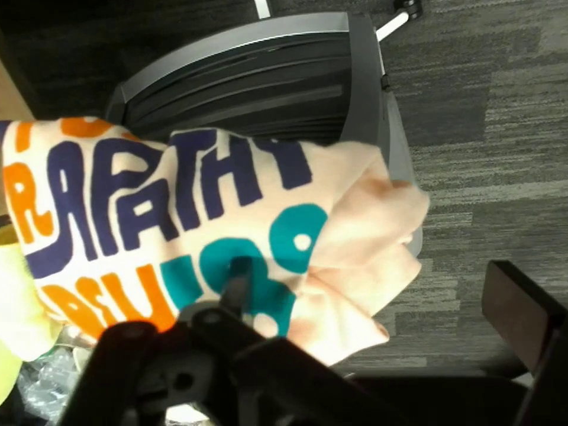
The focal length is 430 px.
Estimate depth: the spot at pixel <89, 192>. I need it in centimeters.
16.6

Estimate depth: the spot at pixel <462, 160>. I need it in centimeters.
137.2

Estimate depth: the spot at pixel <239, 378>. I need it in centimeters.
9.4

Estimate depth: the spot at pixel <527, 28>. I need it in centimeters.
111.2

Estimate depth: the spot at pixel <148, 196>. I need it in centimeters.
15.7

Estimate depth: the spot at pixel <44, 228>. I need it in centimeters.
18.5

